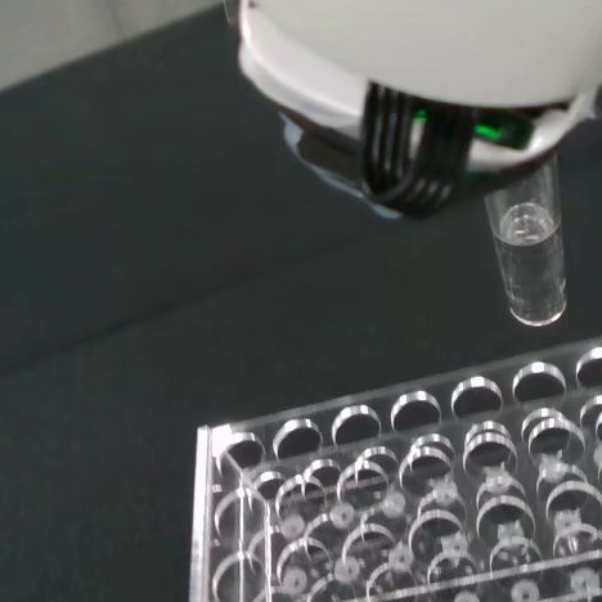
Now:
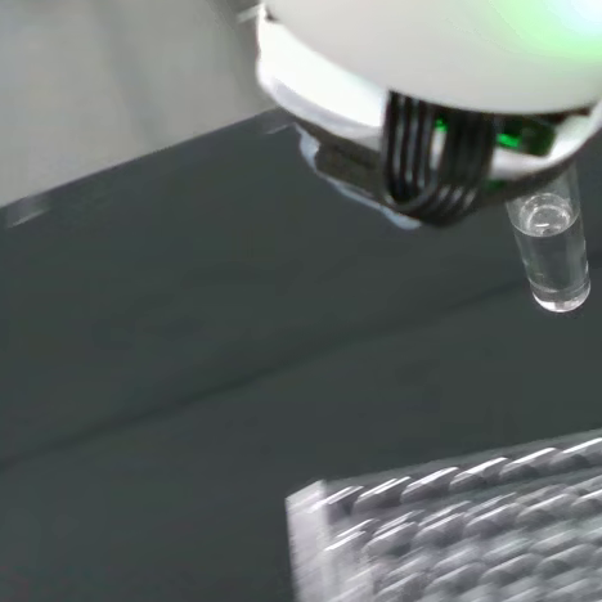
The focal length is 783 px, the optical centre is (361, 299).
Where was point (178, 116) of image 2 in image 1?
[117, 16]
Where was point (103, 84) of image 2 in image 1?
out of view
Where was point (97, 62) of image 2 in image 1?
out of view
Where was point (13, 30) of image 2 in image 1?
out of view
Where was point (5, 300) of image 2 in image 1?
out of view
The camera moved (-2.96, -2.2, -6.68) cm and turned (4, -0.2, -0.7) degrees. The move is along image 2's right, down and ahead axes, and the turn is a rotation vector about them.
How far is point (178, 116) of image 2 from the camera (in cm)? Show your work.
Same point in image 1: (117, 16)
Lens distortion: small
With the camera's turn undone = (117, 16) rotated by (-4, 0.2, 0.7) degrees = (128, 74)
Shift in x = 128 − 178 = -50 px
Pixels from centre = 128 − 361 = -233 px
Depth = (focal length × move right − pixels from centre × move ahead) ÷ shift = (783 × (-2.96) − (-233) × (-6.68)) ÷ (-50) = (-2317.68 − 1556.44) ÷ (-50) = -3874.12 ÷ (-50) = 77.5 cm
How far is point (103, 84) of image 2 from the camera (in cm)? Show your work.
Same point in image 1: out of view, so can't triangulate
Estimated depth ≈ 85.3 cm
